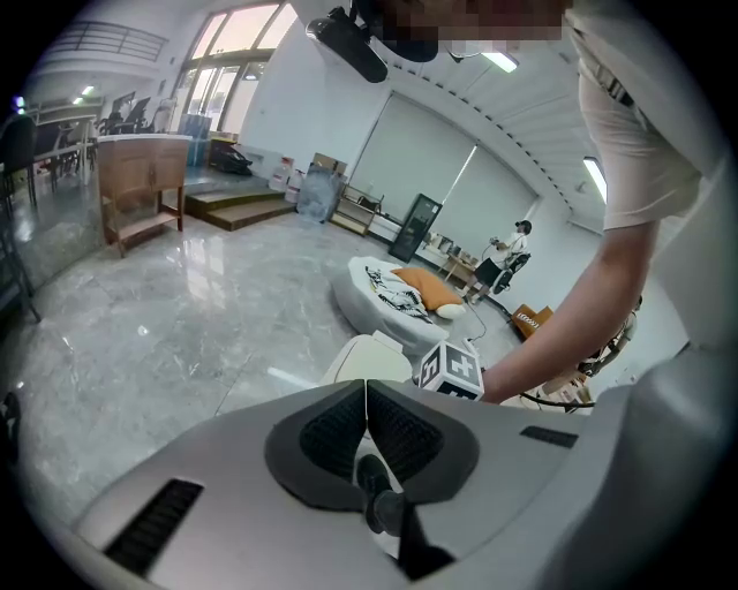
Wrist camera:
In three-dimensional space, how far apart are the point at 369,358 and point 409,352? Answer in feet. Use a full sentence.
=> Going straight from the point at 369,358 to point 409,352 covers 2.0 feet.
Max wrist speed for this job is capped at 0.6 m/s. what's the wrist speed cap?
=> 0.6 m/s
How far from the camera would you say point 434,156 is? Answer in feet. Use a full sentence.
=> Point 434,156 is at a depth of 7.8 feet.
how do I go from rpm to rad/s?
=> Multiply the rpm by 2π/60, which is about 0.1047.
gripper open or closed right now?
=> The jaws look closed or nearly so, with their tips meeting.
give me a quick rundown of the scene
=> It's a bright indoor room with a shiny grey floor, a wooden cabinet on legs at left and a round white cushioned bed in the middle with an orange pillow on it. Someone in a white top and dark cap stands in the background near the pale blinds. A person's bare arm comes in from the right, next to a cube with black-and-white markers.
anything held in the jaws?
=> No, I don't see anything held between the jaws.
